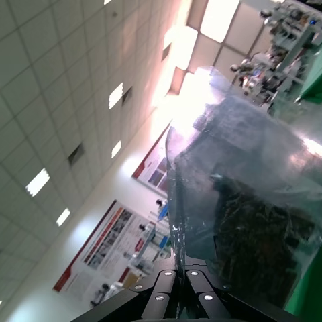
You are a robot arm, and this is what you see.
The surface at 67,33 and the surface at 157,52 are 4.02m apart.
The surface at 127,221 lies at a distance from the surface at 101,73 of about 4.42m.
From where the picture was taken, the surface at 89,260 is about 7.52m away.
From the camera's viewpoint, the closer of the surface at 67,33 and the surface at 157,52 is the surface at 67,33.
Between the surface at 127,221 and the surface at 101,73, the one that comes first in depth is the surface at 101,73.
